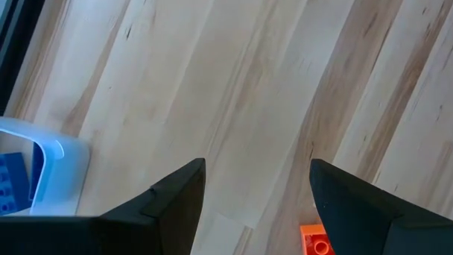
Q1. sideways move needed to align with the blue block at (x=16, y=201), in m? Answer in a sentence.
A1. The sideways correction needed to align the end effector with the blue block at (x=16, y=201) is 0.256 m left.

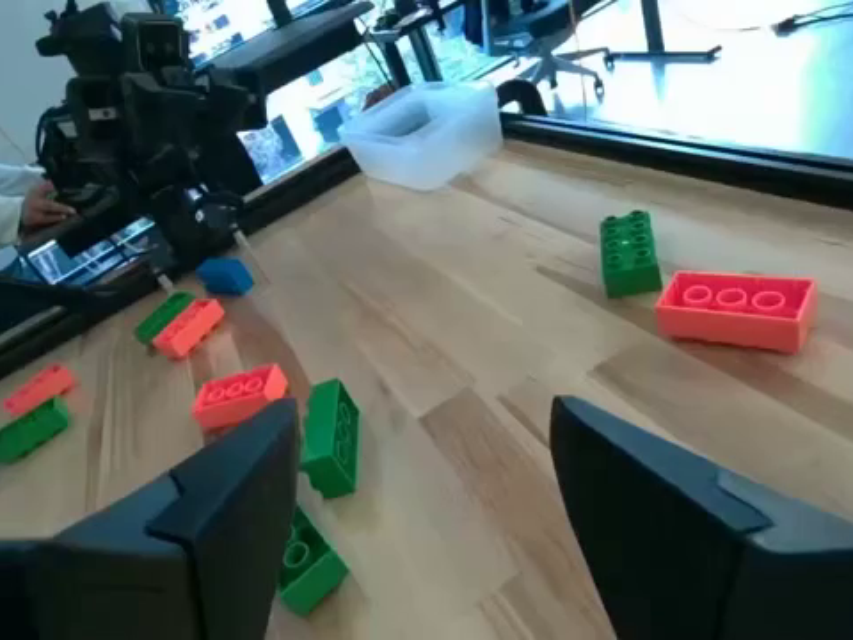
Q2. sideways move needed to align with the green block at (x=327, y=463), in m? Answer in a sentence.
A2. The sideways correction needed to align the end effector with the green block at (x=327, y=463) is 0.037 m left.

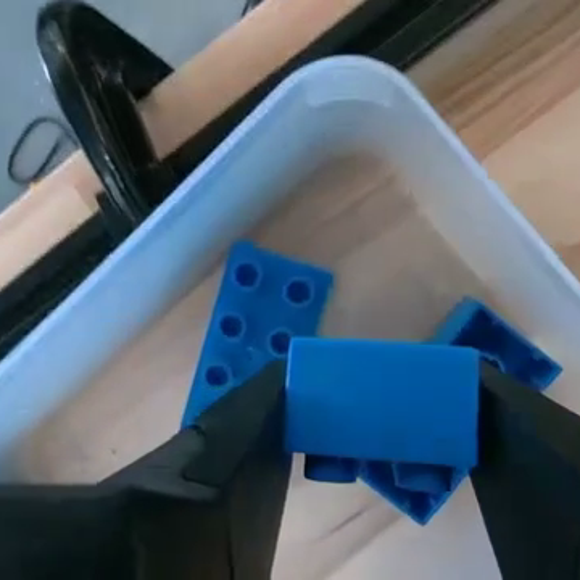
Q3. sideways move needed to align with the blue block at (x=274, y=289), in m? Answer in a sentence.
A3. The sideways correction needed to align the end effector with the blue block at (x=274, y=289) is 0.028 m left.

